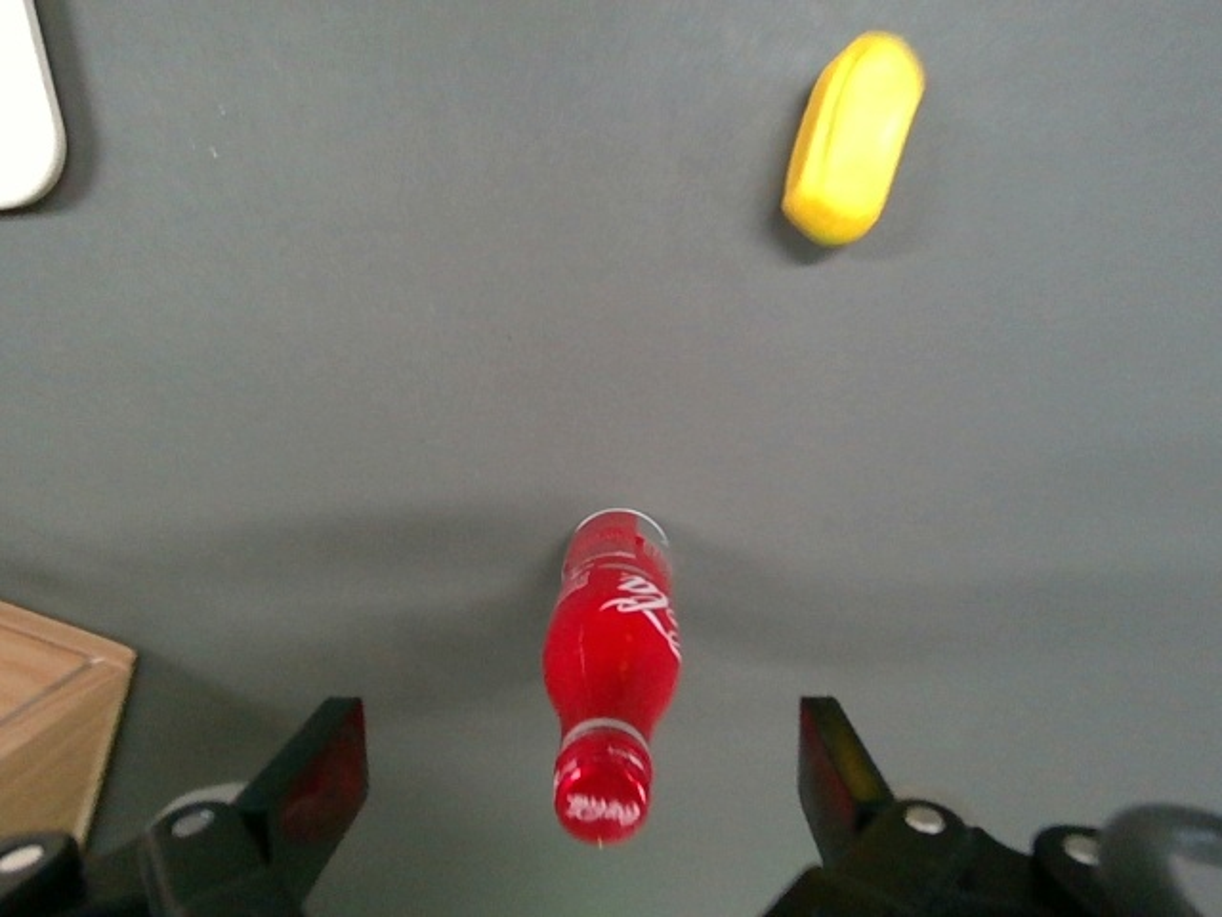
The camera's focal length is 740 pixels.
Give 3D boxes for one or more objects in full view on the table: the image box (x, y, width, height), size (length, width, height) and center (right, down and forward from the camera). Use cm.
1. red soda bottle: [542, 510, 140, 334]; [4.1, 3.6, 19.9]; [0.1, 5.3, 27.9] cm
2. yellow plastic object: [783, 32, 141, 214]; [8.2, 4.1, 4.0]; [9.9, -13.5, 31.5] cm

